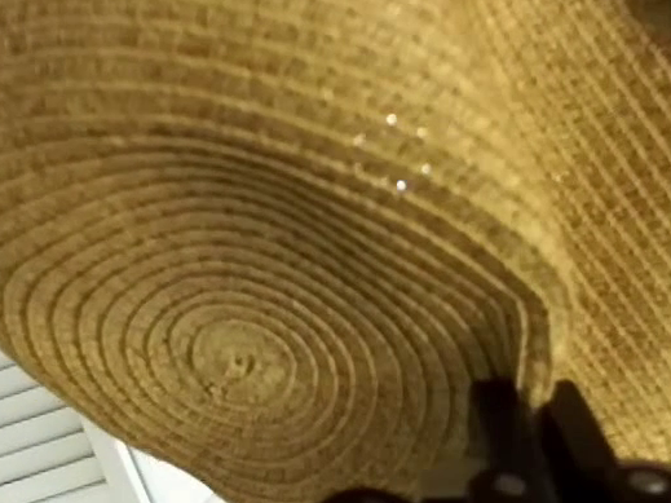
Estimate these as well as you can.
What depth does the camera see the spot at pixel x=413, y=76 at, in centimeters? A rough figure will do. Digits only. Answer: 14
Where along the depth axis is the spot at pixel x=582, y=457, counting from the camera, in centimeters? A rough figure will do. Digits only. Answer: 13
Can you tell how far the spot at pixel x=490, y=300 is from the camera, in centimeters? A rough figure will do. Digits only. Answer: 15
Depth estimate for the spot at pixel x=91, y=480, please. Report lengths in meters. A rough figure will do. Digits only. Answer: 1.07
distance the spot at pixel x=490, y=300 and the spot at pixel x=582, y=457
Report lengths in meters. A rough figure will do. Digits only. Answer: 0.03
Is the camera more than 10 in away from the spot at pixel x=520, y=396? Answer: no
